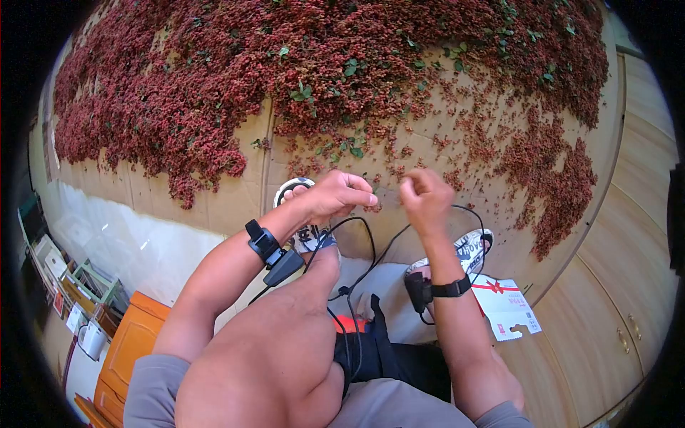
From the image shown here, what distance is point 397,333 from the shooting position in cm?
79.6

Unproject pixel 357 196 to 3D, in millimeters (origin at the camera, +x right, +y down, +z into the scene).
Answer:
(12, -38, 347)

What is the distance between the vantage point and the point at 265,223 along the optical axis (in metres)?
0.32

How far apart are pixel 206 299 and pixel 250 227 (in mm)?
129

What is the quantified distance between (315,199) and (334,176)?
0.179 feet

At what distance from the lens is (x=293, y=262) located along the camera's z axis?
323 mm

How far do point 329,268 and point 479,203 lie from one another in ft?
1.36

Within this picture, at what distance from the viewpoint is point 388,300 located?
2.269 feet

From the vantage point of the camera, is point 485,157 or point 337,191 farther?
point 485,157

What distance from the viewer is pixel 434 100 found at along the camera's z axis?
1.225 ft

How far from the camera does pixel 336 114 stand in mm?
379

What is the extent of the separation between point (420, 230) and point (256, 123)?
0.36 m

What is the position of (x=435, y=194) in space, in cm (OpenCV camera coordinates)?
(13.2, -4.1, 32.4)

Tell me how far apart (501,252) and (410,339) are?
537mm

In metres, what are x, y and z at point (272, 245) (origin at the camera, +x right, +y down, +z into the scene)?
(-0.113, 0.037, 0.307)

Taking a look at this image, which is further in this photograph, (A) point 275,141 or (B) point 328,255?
(B) point 328,255

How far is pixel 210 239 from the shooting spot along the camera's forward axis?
53.1cm

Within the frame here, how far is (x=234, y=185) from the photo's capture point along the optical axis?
1.450ft

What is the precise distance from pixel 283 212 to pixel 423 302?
0.900 ft

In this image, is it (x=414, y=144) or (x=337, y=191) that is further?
(x=414, y=144)

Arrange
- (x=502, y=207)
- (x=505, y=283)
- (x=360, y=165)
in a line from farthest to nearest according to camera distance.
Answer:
(x=505, y=283)
(x=502, y=207)
(x=360, y=165)

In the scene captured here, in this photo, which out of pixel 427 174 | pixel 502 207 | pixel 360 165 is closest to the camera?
pixel 427 174

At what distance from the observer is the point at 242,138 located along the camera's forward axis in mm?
393
